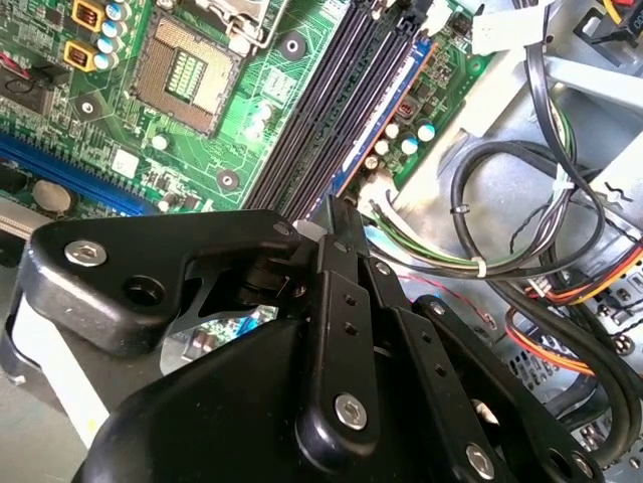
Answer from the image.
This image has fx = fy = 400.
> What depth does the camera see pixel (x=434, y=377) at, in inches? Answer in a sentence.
The depth is 3.1 inches.
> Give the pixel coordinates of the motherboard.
(x=252, y=112)
